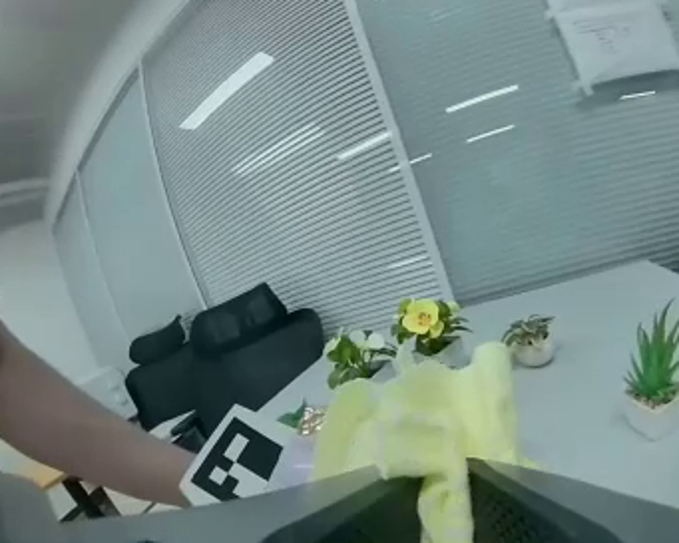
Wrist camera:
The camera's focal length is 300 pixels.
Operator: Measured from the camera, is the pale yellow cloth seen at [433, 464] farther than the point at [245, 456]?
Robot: No.
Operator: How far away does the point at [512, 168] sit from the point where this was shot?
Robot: 72.2cm.
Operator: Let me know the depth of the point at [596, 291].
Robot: 50.9cm.
